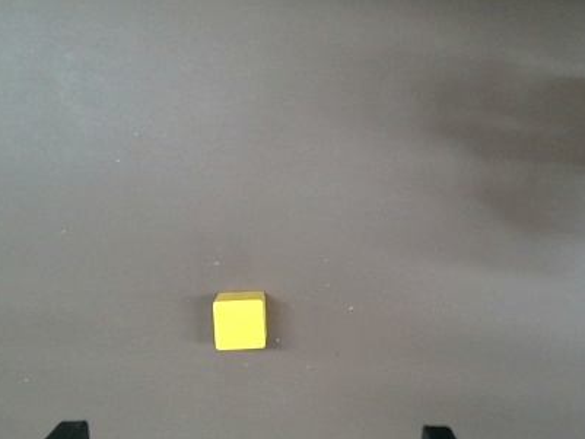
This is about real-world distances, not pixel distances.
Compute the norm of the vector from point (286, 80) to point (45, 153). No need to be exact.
266 millimetres
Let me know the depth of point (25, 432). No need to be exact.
618 millimetres
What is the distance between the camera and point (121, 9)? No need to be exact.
592 millimetres
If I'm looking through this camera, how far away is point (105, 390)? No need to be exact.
614 millimetres
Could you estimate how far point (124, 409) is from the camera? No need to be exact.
615 millimetres
